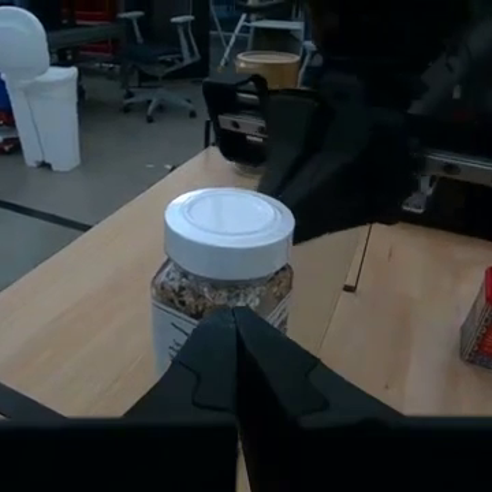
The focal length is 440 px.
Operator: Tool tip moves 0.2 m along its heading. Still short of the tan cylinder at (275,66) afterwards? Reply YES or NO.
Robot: YES
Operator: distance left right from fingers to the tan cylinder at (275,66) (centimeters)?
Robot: right: 6.0
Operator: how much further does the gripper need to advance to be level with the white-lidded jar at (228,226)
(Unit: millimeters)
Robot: 43
